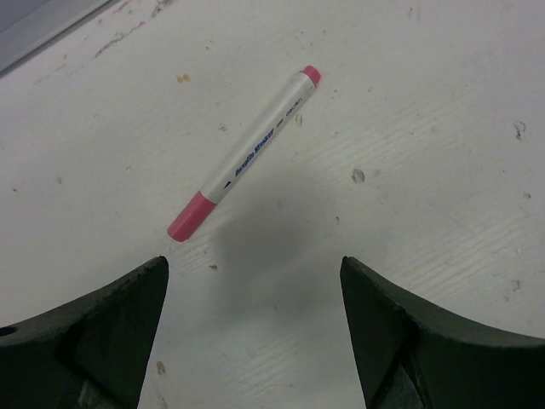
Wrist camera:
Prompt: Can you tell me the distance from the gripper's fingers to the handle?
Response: I don't see any handle in this image.

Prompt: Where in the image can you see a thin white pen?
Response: (255,145)

